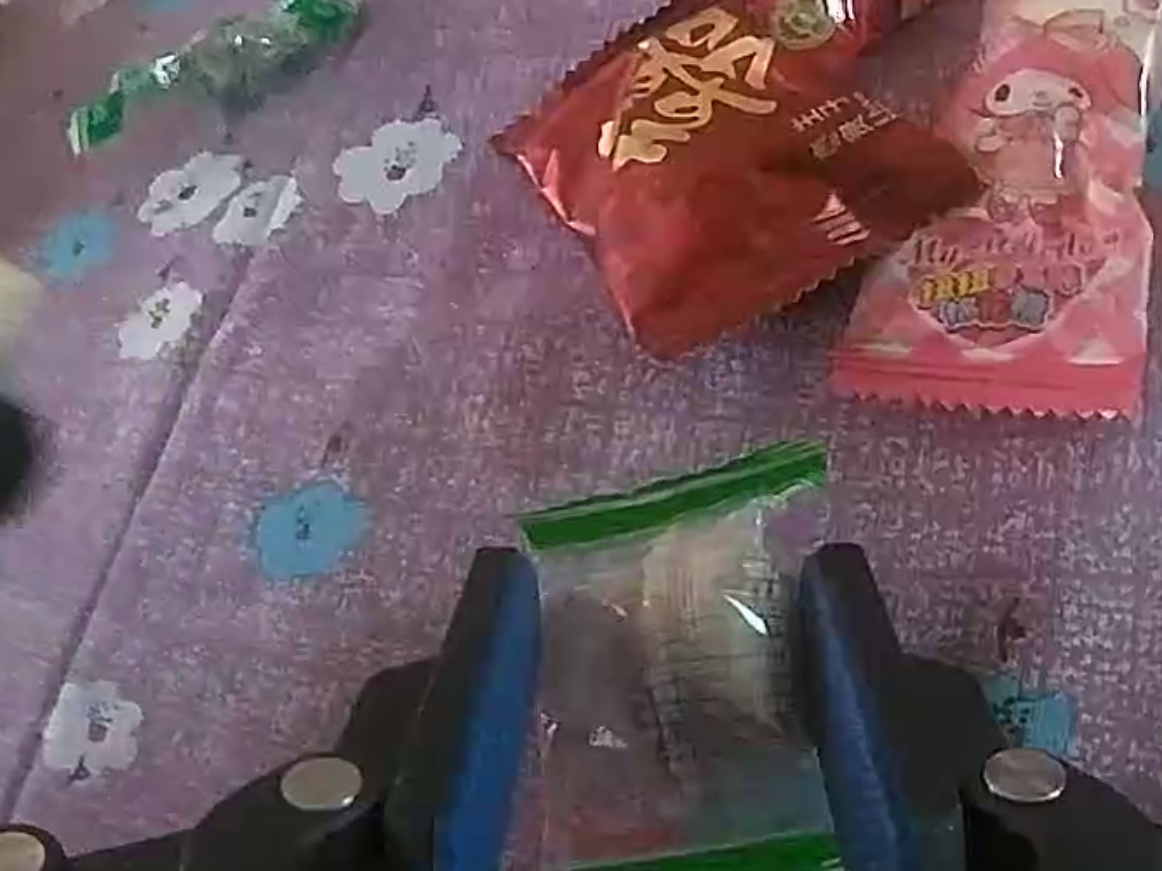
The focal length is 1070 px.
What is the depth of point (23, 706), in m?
0.143
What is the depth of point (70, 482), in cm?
16.9
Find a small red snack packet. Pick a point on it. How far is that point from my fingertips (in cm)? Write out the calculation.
Where the fingertips would meet: at (669, 596), depth ≈ 12.9 cm
Small red snack packet: at (722, 178), depth ≈ 14.9 cm
Ahead = object depth - fingertip depth = 14.9 - 12.9 = 2.0 cm
Right of the fingertips ≈ 0.8 cm
Down from the fingertips ≈ -5.4 cm
Distance = sqrt(ahead^2 + right^2 + down^2) = sqrt(2.0^2 + 0.8^2 + (-5.4)^2) = 5.8 cm
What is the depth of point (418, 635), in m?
0.137
